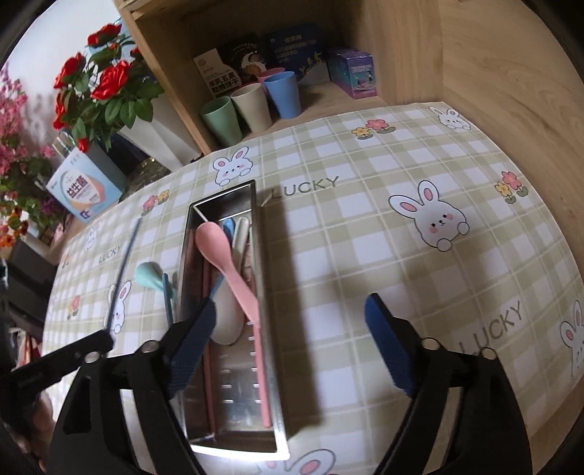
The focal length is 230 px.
### Has the checked bunny tablecloth located at 365,227 got more than 100 millimeters of space between it and the camera? (yes/no)
Yes.

### I'd like the distance from the camera to the pink spoon located at 226,263. A rough figure will do.
Maybe 234 millimeters.

### which is deeper the spot at pixel 179,135 or the steel tray located at 240,371
the spot at pixel 179,135

### Guess how far the spot at pixel 230,430 is from the lens. A rough figure will do.
Roughly 155 millimeters.

### Distance, the checked bunny tablecloth located at 365,227 to the steel tray located at 240,371? A rough figure will do.
Estimated: 197 millimeters.

### How far away from the viewer does the spot at pixel 375,98 sit? A rough figure will do.
Its depth is about 435 millimeters.

### How far away from the viewer does the spot at pixel 277,319 sit? A rough figure will do.
Somewhere near 208 millimeters.

### Can you tell me whether the spot at pixel 347,75 or the spot at pixel 408,119 is closer to the camera?
The spot at pixel 408,119, it seems.

